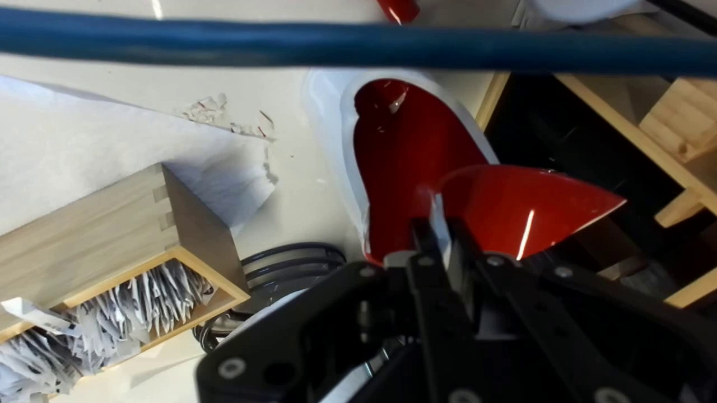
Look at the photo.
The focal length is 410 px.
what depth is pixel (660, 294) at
about 29.6 centimeters
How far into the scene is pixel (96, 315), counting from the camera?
about 22.3 centimeters
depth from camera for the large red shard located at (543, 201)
about 17.3 centimeters
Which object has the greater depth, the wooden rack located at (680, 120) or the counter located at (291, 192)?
the counter
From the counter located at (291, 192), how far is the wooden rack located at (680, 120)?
about 24.1 centimeters
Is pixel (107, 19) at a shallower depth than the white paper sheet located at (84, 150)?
yes
